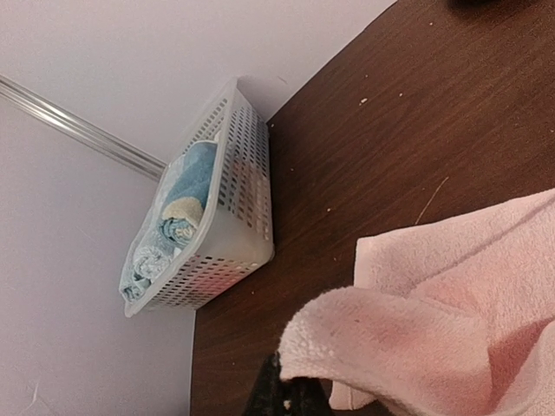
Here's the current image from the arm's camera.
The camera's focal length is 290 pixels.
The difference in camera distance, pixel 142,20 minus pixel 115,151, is -163 mm.
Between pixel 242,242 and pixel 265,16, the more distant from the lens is pixel 265,16.
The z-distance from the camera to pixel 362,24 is 394 mm.
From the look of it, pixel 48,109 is 433 mm from the camera.
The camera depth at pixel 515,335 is 111 mm.
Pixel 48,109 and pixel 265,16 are 465 mm apart.
